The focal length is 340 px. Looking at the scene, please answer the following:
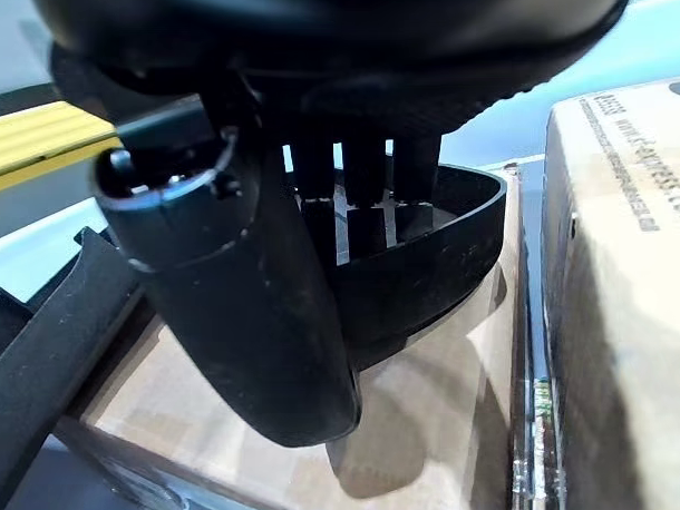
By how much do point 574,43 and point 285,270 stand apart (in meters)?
0.058

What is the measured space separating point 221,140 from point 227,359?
1.64 inches

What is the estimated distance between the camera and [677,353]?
67 mm

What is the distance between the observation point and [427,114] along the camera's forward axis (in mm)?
62

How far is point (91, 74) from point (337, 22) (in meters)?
0.035

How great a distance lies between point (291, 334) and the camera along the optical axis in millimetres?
66

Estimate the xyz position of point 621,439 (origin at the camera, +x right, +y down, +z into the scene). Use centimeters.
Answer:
(5.4, 3.6, 6.5)

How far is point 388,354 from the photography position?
0.099 metres

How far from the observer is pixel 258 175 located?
5.6 cm

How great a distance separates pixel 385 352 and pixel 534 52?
75 mm

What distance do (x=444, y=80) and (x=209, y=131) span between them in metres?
0.037

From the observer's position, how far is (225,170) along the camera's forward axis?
0.050 m

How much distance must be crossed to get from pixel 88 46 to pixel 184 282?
0.116 ft

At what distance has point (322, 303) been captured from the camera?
7.1 centimetres

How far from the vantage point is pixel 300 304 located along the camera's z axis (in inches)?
2.59

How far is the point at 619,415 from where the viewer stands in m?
0.067

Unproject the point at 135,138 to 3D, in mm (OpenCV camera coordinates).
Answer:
(-31, -18, 51)

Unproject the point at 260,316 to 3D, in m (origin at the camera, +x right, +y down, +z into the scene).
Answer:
(-0.015, 0.012, 0.063)
